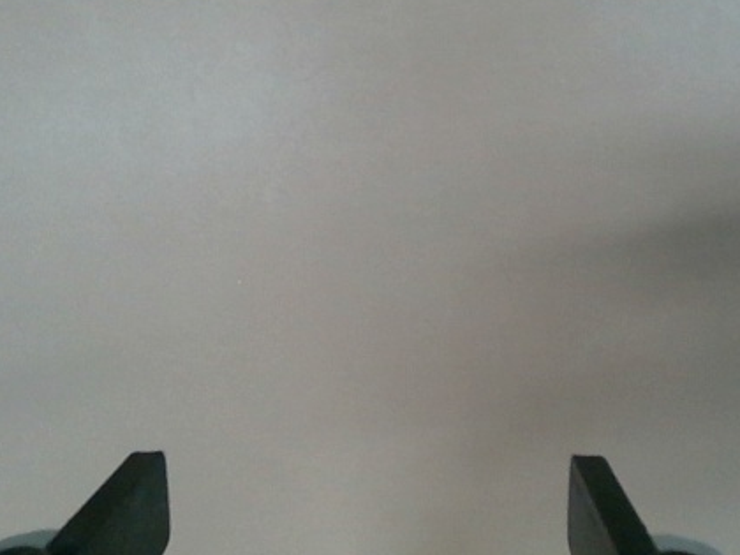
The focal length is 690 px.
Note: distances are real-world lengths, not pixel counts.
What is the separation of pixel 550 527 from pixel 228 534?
0.998 feet

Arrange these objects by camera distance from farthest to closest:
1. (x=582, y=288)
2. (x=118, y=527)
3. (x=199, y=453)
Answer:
(x=199, y=453) → (x=582, y=288) → (x=118, y=527)

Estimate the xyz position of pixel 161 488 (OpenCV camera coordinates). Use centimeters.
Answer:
(-4.6, 4.7, 15.6)

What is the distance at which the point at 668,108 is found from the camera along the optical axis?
549 millimetres

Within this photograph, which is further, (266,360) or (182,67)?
(266,360)

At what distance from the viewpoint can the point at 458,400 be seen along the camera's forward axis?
24.45 inches

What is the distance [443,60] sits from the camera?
55.2 cm

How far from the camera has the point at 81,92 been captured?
1.896ft

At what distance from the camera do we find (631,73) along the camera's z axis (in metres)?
0.54

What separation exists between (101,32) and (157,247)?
0.18m

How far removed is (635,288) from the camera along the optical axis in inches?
23.08

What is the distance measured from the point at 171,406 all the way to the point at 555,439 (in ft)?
1.15

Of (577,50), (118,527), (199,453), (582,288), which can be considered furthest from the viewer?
(199,453)

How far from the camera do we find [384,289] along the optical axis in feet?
1.97

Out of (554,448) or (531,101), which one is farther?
(554,448)

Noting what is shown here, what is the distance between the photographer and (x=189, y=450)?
64.9cm

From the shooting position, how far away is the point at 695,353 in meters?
0.60

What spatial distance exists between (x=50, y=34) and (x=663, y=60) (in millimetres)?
508

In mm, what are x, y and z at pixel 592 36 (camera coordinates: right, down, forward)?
(183, -198, 539)

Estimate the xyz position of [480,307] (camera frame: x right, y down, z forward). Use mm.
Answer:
(97, 26, 599)

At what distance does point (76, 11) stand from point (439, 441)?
1.588 ft

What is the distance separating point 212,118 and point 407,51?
17.3 cm
